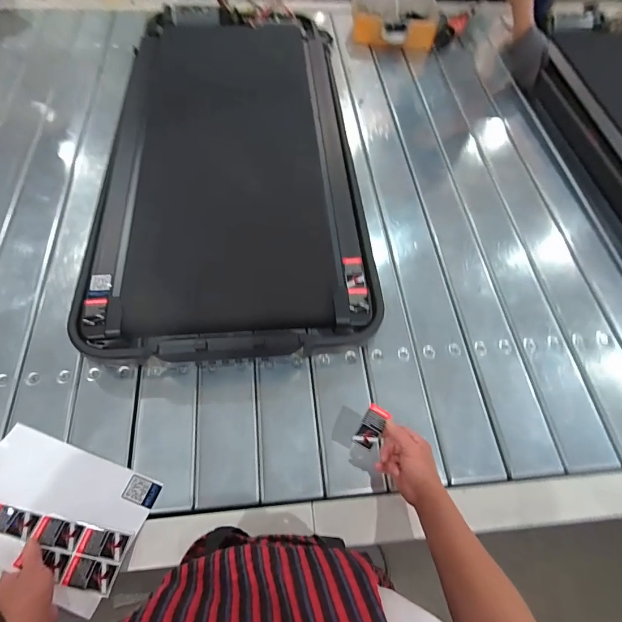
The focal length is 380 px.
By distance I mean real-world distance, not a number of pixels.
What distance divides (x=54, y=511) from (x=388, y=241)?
2.556ft

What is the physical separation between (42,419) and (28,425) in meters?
0.021

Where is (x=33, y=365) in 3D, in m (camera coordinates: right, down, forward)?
(-0.491, 0.097, 0.655)

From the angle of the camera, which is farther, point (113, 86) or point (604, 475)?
point (113, 86)

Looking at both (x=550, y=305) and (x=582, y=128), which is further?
(x=582, y=128)

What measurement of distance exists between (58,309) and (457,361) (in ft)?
2.492

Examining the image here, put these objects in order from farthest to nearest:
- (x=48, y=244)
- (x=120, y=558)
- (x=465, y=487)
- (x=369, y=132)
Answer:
(x=369, y=132)
(x=48, y=244)
(x=465, y=487)
(x=120, y=558)

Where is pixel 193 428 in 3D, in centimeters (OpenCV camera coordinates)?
(-19.4, 19.6, 61.4)

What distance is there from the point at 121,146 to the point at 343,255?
57.4 cm

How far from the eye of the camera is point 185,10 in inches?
45.25

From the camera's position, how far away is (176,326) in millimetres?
657

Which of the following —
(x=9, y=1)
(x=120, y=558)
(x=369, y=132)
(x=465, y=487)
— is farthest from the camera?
(x=9, y=1)

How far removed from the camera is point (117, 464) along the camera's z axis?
0.577m

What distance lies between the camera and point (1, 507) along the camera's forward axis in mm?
516

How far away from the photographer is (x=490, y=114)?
1.159 metres

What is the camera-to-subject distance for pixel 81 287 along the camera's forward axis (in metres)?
0.670

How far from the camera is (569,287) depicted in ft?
2.663

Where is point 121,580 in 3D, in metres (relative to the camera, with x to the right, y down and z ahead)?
(-0.258, 0.367, 0.491)

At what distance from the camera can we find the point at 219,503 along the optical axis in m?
0.562

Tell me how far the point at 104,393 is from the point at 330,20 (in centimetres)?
139.3

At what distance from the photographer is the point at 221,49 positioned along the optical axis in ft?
3.814

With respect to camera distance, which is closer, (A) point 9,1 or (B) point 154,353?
(B) point 154,353

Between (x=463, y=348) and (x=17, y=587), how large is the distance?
755 millimetres
